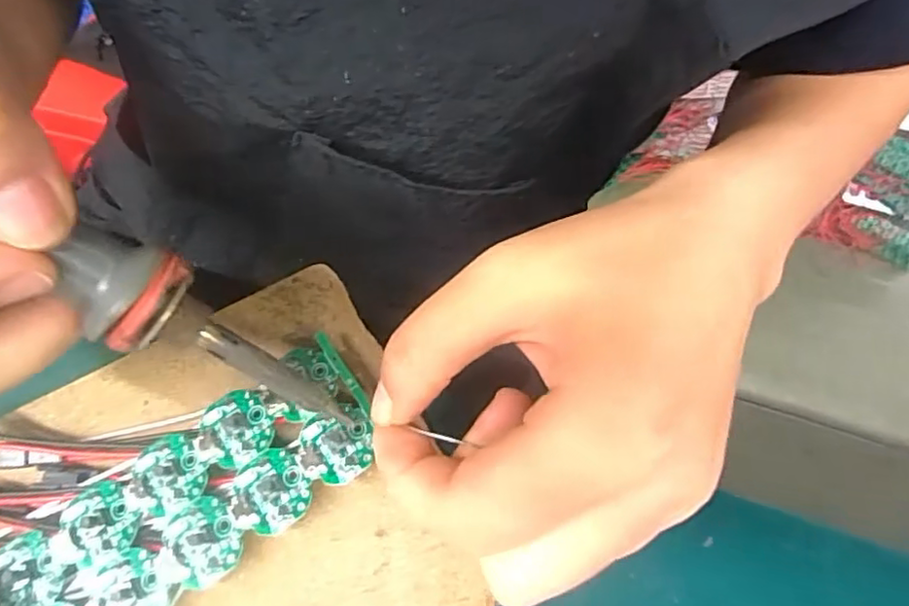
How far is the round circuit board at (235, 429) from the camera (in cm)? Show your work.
Endpoints: (196, 434), (276, 434)
Actual size ≈ 2.4 cm
Size in the image = 276 - 196 = 80 px
Focal length ≈ 620 px
Depth = focal length * actual size / size in the image = 620 * 2.4 / 80 = 18.6 cm
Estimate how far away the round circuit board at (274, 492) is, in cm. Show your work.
Endpoints: (236, 522), (303, 470)
Actual size ≈ 2.4 cm
Size in the image = sqrt((303 - 236)^2 + (522 - 470)^2) = 85 px
Depth = focal length * actual size / size in the image = 620 * 2.4 / 85 = 17.5 cm
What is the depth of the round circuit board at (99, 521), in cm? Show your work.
Endpoints: (60, 534), (127, 502)
Actual size ≈ 2.1 cm
Size in the image = sqrt((127 - 60)^2 + (534 - 502)^2) = 74 px
Depth = focal length * actual size / size in the image = 620 * 2.1 / 74 = 17.6 cm
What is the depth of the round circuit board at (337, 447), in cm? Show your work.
Endpoints: (293, 451), (373, 451)
Actual size ≈ 2.3 cm
Size in the image = 373 - 293 = 80 px
Depth = focal length * actual size / size in the image = 620 * 2.3 / 80 = 17.8 cm
